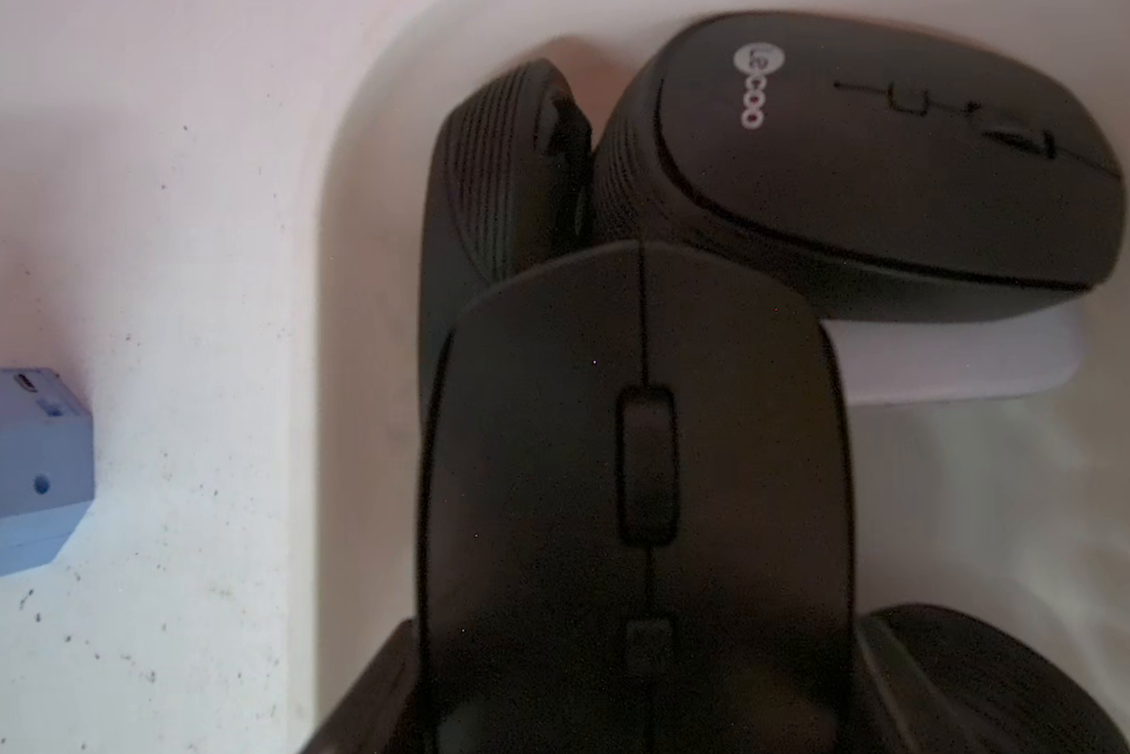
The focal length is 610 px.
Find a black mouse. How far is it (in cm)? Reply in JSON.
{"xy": [865, 157], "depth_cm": 10.5}
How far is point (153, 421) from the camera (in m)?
0.196
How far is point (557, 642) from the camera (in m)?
0.071
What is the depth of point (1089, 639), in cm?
14.7
